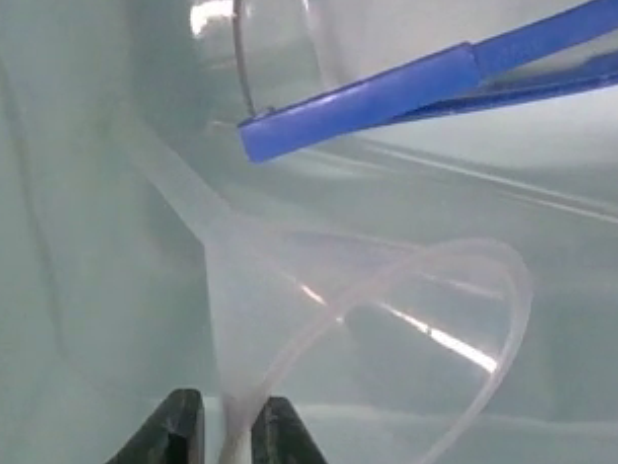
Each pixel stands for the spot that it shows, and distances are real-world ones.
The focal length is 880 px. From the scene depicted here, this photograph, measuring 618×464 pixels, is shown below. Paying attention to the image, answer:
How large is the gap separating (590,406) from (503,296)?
32 mm

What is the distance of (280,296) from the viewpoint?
20.7 centimetres

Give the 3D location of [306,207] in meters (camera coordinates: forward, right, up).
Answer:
(0.211, -0.001, 0.005)

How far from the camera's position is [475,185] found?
0.685 ft

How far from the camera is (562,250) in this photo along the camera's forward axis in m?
0.21

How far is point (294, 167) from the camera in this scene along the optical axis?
20.9 centimetres

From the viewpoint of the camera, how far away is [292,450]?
0.354 feet

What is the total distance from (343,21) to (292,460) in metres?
0.12

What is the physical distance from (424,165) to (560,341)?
5.3 centimetres

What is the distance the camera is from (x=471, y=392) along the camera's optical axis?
210 mm

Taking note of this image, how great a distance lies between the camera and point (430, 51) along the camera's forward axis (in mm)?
193

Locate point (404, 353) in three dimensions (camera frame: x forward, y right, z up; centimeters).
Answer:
(21.1, 2.3, -2.9)

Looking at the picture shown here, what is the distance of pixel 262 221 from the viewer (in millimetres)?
211

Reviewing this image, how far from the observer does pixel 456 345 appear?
0.697 ft

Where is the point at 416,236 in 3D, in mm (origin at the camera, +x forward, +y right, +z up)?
(213, 25, -1)

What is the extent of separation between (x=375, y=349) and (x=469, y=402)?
25 millimetres

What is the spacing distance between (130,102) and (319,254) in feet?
0.18

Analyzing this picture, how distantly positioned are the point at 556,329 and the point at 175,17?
114mm
